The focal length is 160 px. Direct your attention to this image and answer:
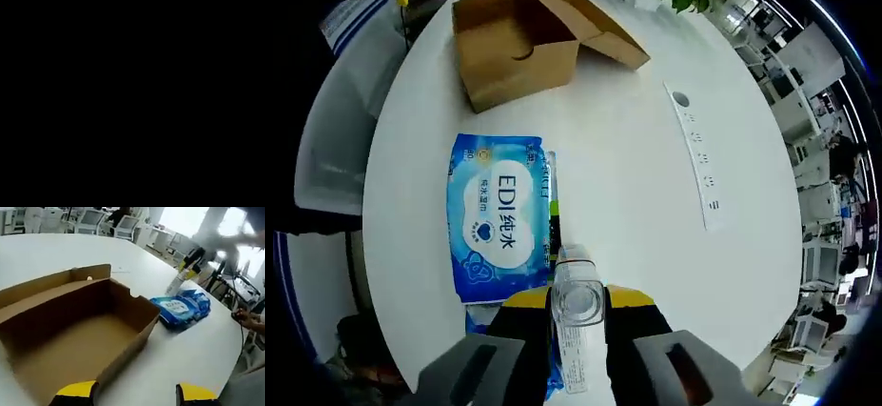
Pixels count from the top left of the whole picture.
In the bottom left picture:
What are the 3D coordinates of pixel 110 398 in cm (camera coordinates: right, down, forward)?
(-3.9, 15.5, 23.4)

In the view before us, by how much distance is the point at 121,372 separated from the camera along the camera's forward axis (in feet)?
0.943

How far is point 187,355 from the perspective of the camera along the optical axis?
0.383m

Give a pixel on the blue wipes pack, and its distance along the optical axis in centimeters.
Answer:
(181,309), 47.0 centimeters

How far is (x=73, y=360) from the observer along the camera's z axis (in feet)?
0.878

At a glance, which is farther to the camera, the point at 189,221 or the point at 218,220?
the point at 189,221

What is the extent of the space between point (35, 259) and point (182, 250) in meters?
4.117

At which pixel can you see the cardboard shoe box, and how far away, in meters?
[73, 337], 0.312 meters

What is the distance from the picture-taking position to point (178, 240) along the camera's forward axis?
4.080 meters

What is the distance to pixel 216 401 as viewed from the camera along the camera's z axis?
7.2cm

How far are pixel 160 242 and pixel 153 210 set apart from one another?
4.635ft

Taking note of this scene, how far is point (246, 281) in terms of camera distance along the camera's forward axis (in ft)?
4.993

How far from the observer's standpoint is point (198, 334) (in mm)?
477

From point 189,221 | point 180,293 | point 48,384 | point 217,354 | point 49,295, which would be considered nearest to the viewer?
point 48,384

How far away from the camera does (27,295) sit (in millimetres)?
336

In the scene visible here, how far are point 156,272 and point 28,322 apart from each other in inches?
27.78

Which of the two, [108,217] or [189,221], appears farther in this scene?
[189,221]

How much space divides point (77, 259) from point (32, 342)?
480 millimetres

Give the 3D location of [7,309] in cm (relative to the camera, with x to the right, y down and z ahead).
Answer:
(-24.9, 0.5, 24.2)
